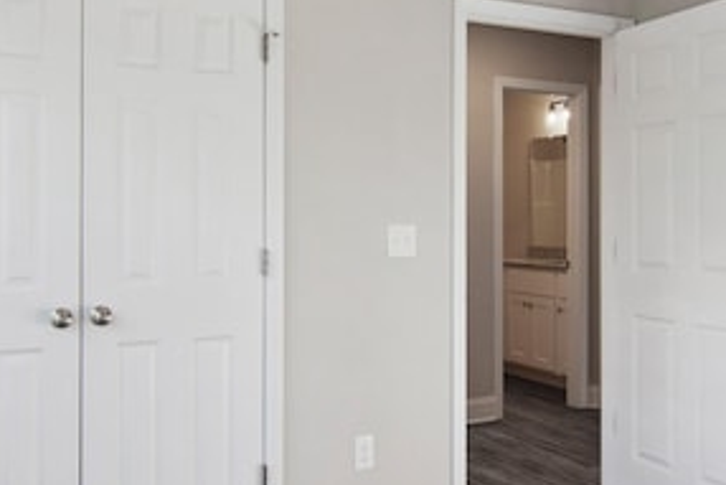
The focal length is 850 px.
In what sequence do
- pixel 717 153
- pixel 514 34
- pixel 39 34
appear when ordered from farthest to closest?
pixel 514 34, pixel 717 153, pixel 39 34

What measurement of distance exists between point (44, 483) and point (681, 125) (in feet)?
8.87

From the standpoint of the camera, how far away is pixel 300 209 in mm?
3114

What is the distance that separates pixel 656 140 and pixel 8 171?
252 centimetres

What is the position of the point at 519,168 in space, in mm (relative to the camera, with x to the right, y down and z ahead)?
(1278, -608, 6911)

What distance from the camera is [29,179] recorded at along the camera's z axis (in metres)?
2.65

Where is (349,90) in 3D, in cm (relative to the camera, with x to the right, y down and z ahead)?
(-5, -58, 319)

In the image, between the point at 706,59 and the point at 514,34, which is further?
the point at 514,34

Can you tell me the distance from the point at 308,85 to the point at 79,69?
0.82m

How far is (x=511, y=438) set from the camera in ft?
16.4

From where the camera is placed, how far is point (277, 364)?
3.07 meters

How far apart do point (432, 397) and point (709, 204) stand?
132 cm

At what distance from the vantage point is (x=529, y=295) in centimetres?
639

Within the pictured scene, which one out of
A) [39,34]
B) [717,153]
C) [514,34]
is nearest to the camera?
[39,34]

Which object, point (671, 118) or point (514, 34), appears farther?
point (514, 34)

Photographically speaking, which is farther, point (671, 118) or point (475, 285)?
point (475, 285)

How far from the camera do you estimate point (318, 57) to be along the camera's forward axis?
3127 mm

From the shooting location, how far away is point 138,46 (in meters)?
2.81

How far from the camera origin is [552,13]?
366 centimetres

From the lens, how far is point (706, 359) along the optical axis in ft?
10.8

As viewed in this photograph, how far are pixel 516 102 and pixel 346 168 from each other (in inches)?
158

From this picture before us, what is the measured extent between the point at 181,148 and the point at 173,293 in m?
0.50

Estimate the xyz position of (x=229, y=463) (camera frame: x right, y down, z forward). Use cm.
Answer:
(-47, 77, 300)
